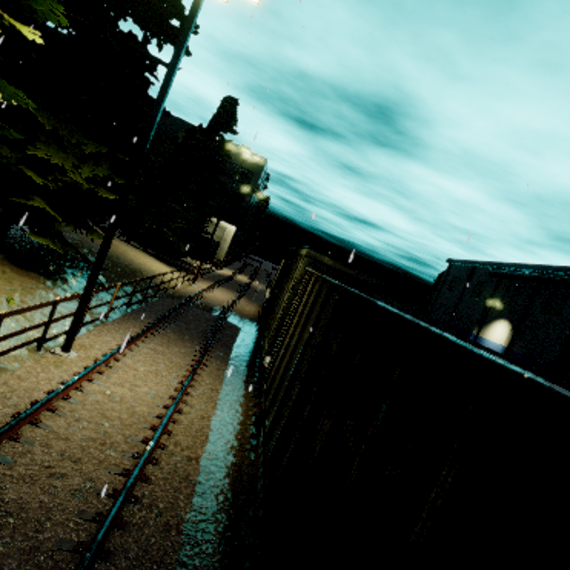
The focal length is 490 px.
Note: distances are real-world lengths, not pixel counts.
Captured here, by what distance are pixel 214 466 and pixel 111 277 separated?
14732mm

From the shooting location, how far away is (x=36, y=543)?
603 cm

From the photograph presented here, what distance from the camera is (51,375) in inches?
437

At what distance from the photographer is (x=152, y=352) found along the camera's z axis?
15.7 meters

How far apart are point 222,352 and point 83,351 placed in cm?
661

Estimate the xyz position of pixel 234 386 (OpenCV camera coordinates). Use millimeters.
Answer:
(-1546, 3311, 15592)

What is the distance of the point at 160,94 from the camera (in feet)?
40.9

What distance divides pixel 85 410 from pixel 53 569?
4.55 metres

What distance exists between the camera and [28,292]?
15.7 meters

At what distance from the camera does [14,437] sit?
316 inches

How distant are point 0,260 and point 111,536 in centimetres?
1302

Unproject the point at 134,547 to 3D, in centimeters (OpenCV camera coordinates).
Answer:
(-200, 357, 653)

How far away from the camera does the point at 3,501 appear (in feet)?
21.6

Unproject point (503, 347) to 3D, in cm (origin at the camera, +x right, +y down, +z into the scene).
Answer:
(2715, 803, 5800)

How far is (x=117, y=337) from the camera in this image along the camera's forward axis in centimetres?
1578

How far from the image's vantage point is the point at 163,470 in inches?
346
